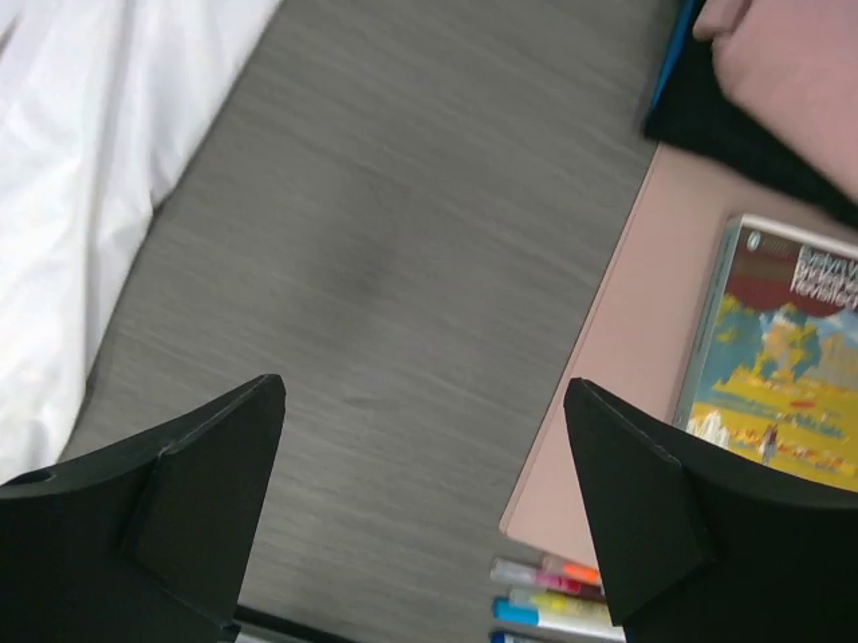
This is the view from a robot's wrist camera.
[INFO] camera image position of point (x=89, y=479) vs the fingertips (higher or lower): lower
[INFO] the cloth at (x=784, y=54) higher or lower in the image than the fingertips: higher
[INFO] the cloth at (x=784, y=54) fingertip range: 11.7 inches
